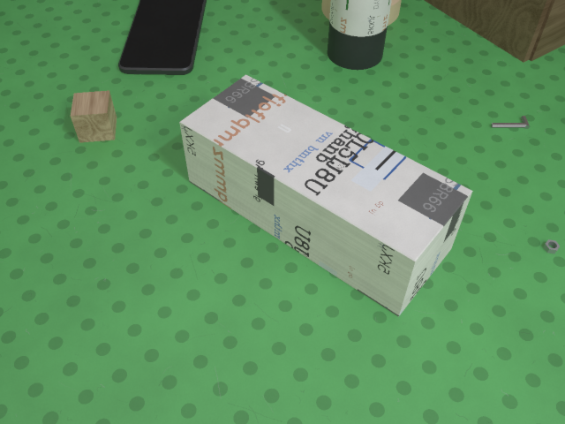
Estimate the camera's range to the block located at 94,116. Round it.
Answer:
About 52 centimetres
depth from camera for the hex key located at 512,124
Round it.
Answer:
About 55 centimetres
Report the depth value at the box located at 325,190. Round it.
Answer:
About 41 centimetres
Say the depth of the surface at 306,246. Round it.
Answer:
About 45 centimetres
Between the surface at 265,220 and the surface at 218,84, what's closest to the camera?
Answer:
The surface at 265,220
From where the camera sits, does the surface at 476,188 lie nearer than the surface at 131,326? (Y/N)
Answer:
N
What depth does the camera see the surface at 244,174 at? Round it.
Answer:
About 44 centimetres
